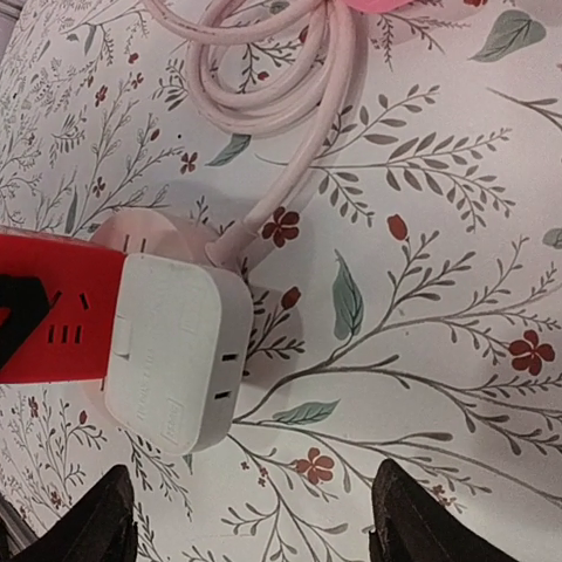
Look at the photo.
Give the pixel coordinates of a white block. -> (176, 351)
